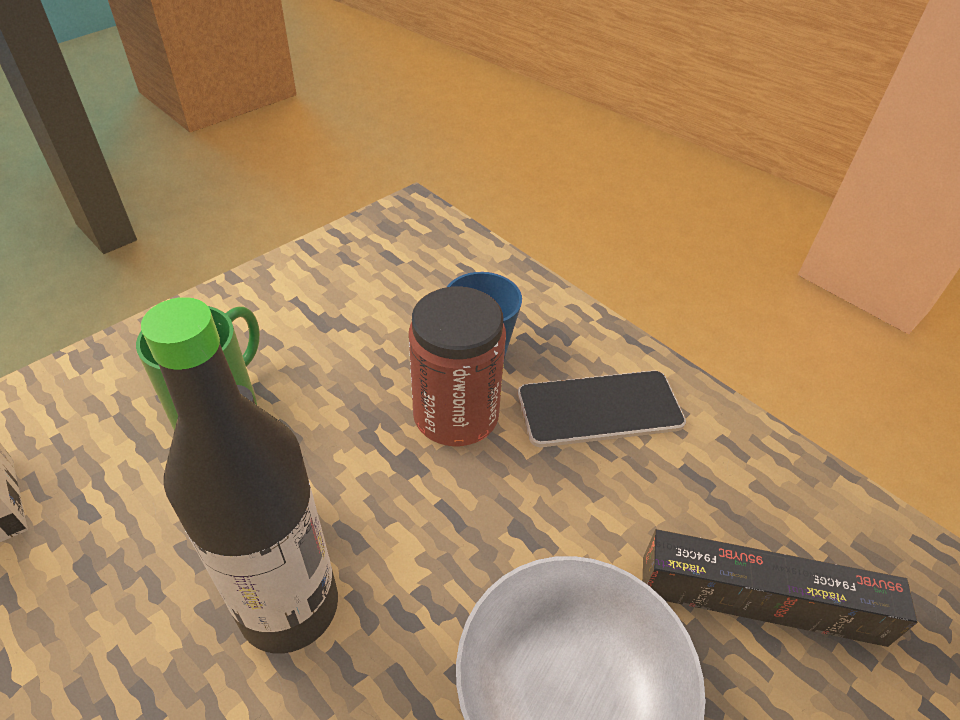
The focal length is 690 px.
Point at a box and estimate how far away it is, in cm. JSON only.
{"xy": [779, 588], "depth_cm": 50.5}
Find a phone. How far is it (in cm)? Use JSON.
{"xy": [599, 408], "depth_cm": 66.5}
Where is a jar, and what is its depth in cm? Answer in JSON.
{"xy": [456, 364], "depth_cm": 55.4}
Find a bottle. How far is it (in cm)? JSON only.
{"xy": [240, 488], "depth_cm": 36.5}
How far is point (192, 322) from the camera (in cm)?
31.1
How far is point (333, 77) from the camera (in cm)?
305.2
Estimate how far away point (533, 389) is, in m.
0.68
